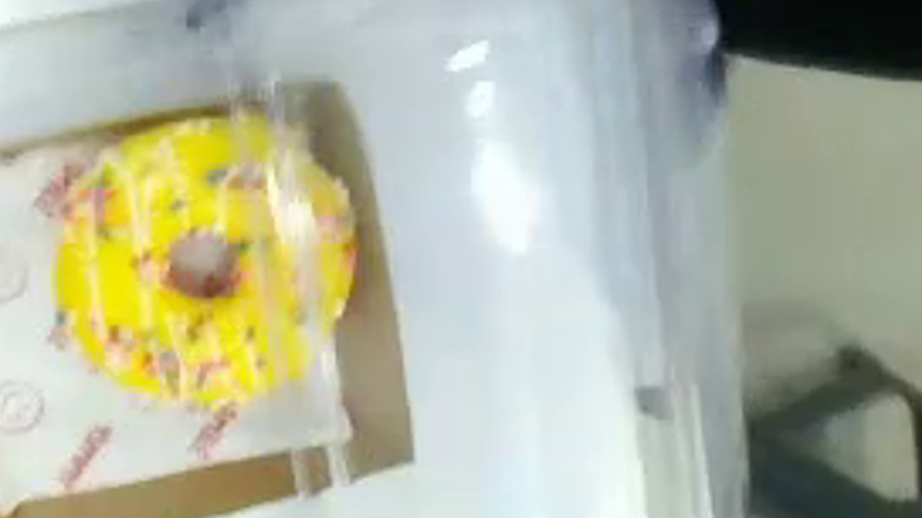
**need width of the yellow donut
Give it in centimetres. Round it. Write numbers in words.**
nine centimetres

